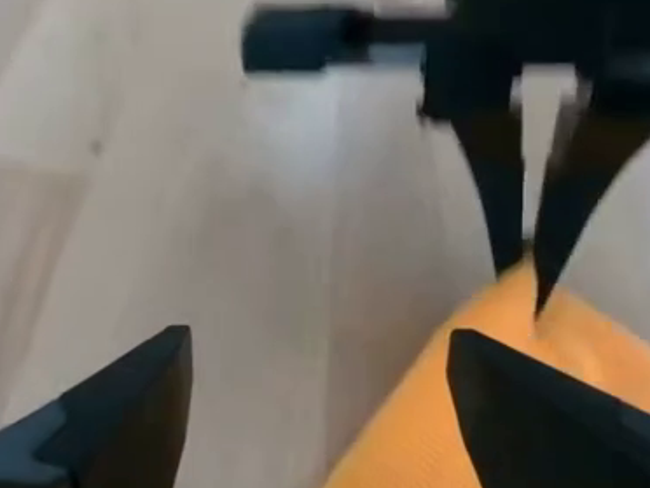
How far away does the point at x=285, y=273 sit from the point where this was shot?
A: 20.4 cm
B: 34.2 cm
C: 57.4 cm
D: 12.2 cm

A

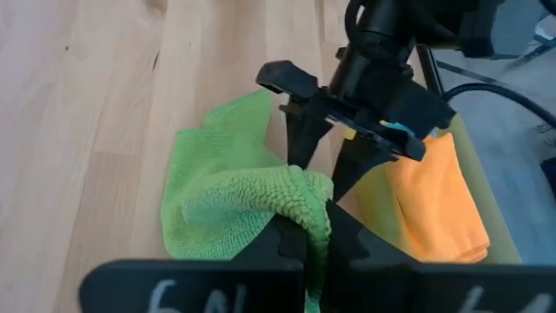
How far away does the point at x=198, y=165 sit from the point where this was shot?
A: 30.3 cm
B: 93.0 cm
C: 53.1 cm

A

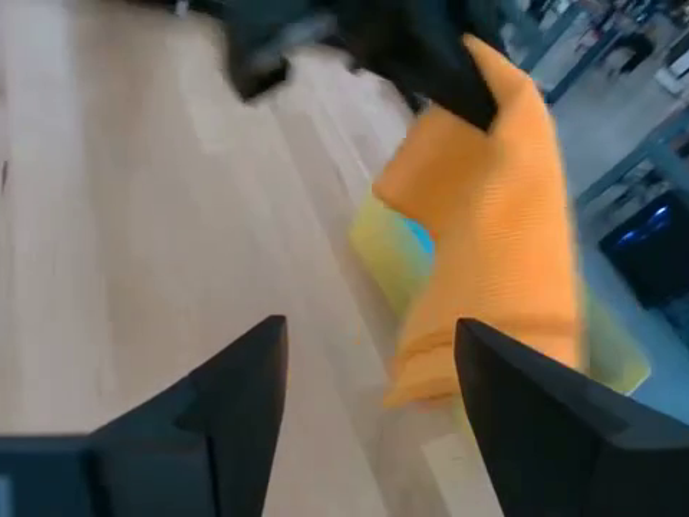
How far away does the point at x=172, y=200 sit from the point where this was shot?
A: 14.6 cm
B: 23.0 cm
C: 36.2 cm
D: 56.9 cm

C

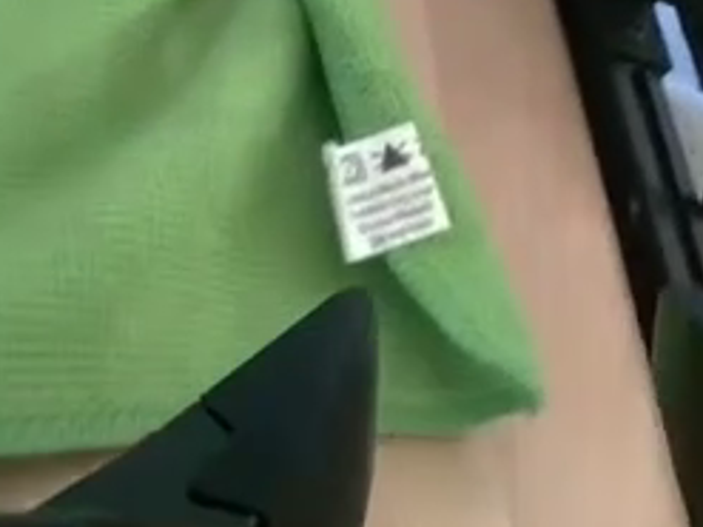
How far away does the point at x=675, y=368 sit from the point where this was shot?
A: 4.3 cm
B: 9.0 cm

B

